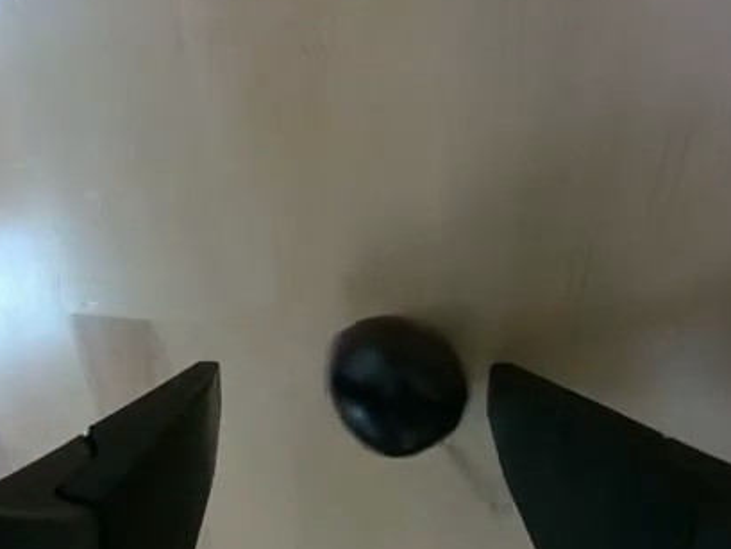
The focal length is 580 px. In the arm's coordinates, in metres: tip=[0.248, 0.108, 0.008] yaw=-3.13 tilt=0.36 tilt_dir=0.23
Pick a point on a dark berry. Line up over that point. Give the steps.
Dark berry: pixel (397, 385)
Going straight down, the gripper lands at: (358, 386)
Offset right in the picture ~ 0.007 m
Offset up in the picture ~ 0.002 m
Picture right, in the arm's axes = (cos(yaw), sin(yaw)) = (cos(-3.13), sin(-3.13)) = (-1.000, -0.012)
Picture up, in the arm's axes = (-sin(yaw), cos(yaw)) = (0.012, -1.000)
Move = offset right * picture right + offset up * picture up = 0.007 * (-1.000, -0.012) + 0.002 * (0.012, -1.000) = (-0.007, -0.002) m
Target = tip + move = (0.248, 0.108) + (-0.007, -0.002) = (0.241, 0.106) m
Distance to move = sqrt((-0.007)**2 + (-0.002)**2) = 0.007 m
Lined up already (within 0.02 m)? 0.007 < 0.02, so yes
